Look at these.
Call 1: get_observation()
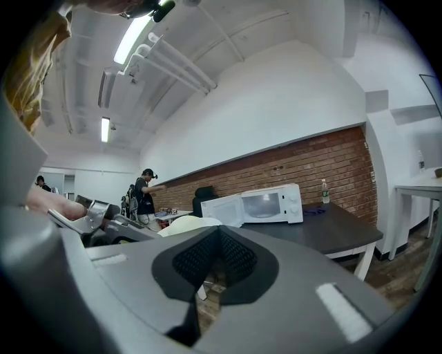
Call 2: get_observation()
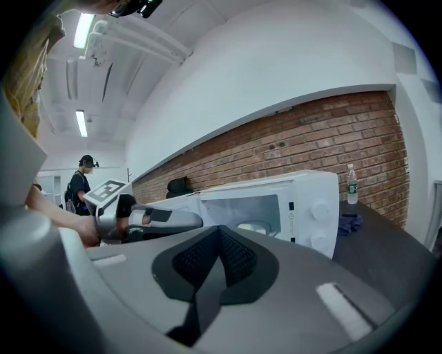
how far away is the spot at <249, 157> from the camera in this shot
I'd say 0.78 m.
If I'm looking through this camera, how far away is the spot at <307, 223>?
It's 0.19 m away.
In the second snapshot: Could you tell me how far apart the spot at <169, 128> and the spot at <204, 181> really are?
About 0.81 m.
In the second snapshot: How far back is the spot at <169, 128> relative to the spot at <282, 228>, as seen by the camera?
by 0.92 m
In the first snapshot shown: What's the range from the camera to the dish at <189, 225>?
Approximately 0.18 m.
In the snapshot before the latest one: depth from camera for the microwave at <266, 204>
It's 0.75 m away.
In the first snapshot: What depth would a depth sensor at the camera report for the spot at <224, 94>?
Around 1.40 m.
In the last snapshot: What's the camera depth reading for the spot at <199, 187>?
Roughly 1.12 m from the viewpoint.
